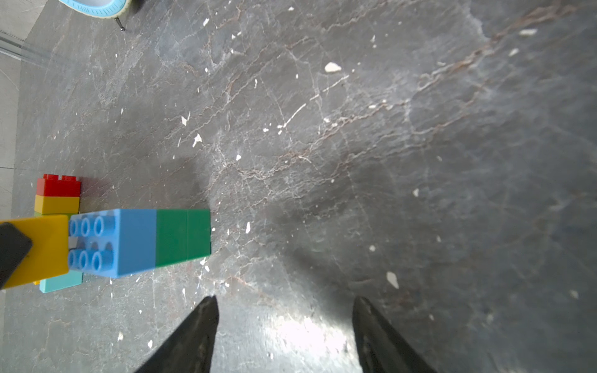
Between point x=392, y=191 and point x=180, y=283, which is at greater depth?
Point x=180, y=283
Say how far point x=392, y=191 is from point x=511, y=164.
4.1 cm
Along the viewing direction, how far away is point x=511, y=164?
7.9 cm
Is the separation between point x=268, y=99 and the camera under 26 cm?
Yes
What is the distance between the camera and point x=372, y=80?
10.5 cm
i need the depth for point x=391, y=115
10.0 cm
